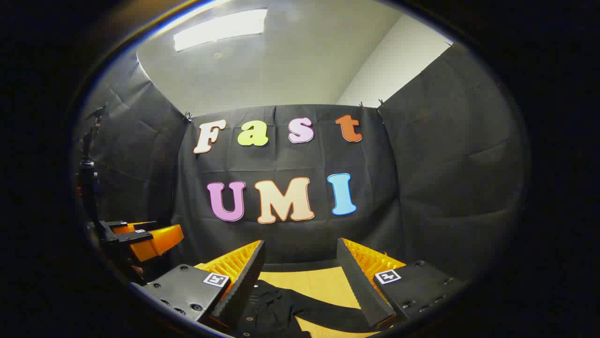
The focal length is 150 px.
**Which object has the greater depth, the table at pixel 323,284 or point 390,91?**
point 390,91

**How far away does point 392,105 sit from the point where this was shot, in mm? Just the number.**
996

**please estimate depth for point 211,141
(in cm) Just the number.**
103.3

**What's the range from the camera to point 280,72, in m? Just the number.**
1.616

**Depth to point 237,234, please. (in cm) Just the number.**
91.0

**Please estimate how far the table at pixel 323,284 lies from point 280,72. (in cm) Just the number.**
255.6

